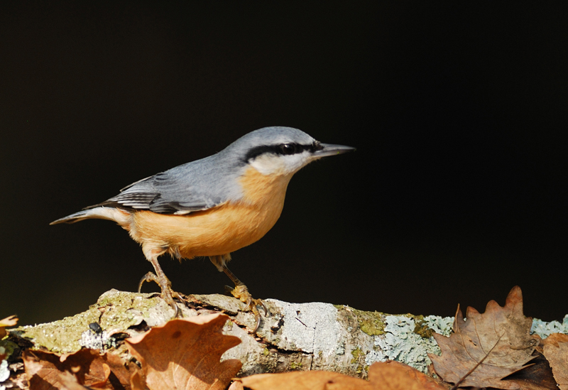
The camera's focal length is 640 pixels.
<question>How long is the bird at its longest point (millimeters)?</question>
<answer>roughly 132 mm</answer>
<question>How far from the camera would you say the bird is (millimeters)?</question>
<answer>roughly 268 mm</answer>
